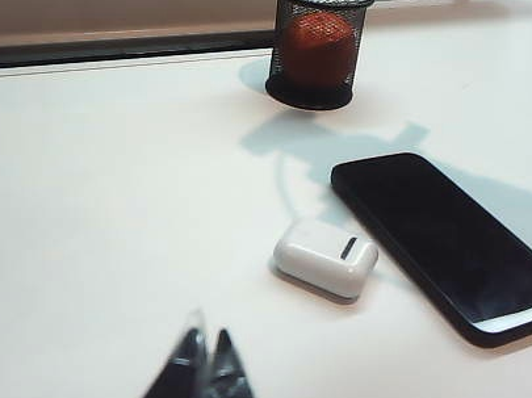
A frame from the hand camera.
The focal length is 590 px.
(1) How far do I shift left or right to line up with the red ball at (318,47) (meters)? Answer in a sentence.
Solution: Measured sideways from the fingers, the position of the red ball at (318,47) is 0.053 meters right.
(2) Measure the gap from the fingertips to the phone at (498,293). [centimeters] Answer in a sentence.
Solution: The phone at (498,293) is located 27.8 centimeters from the end effector's fingertips.
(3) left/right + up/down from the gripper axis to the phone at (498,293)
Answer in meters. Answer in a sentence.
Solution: In the gripper's frame, pointing the fingers straight at the phone at (498,293) calls for a shift of 0.136 meters right and 0.166 meters down.
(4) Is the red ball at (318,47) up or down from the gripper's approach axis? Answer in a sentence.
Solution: In gripper coordinates, the vertical direction toward the red ball at (318,47) is down.
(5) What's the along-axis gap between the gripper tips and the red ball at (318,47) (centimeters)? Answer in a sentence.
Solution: Ignoring sideways offset, the red ball at (318,47) is ahead of the fingertips along the gripper's axis by 41.6 centimeters.
